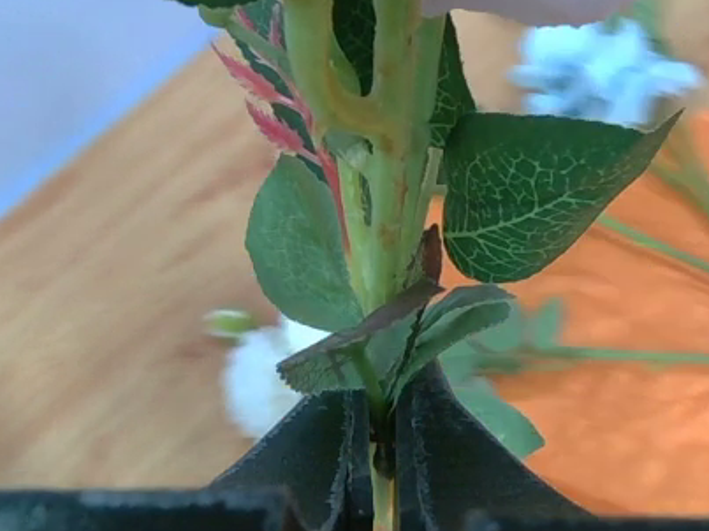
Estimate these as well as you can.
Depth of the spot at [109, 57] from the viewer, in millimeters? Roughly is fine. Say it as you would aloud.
Six hundred forty-eight millimetres.

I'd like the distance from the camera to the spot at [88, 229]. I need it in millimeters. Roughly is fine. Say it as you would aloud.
Six hundred thirty-nine millimetres.

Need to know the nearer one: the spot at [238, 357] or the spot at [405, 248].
The spot at [405, 248].

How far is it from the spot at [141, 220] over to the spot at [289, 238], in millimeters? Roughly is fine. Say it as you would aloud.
Five hundred twenty-four millimetres.

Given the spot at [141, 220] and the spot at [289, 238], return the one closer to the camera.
The spot at [289, 238].

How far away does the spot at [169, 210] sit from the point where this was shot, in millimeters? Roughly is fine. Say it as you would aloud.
Six hundred eighteen millimetres.

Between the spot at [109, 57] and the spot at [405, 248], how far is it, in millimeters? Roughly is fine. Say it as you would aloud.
Six hundred two millimetres.

